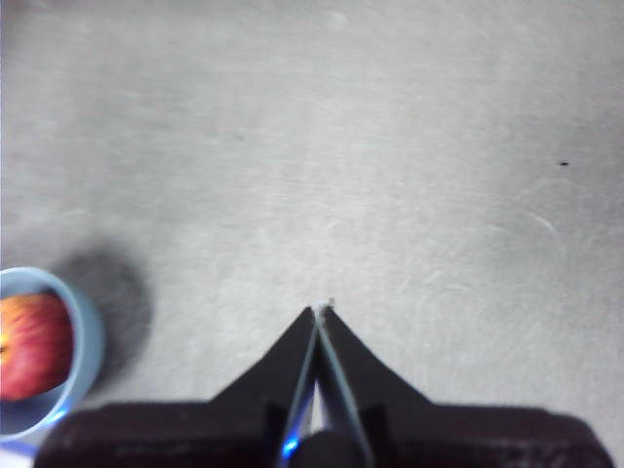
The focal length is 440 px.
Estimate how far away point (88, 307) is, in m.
0.328
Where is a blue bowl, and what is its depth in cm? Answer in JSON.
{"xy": [29, 414], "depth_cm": 32.6}
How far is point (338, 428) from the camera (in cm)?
9.3
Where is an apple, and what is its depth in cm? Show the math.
Position in the image: (35, 326)
Edge pixels: (36, 294), (36, 394)
Size in pixels = 394 - 294 = 100 px
Physical size ≈ 7.0 cm
Distance from the camera = focal length * physical size / size in pixels = 440 * 7.0 / 100 = 30.8 cm
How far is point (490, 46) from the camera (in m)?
0.341
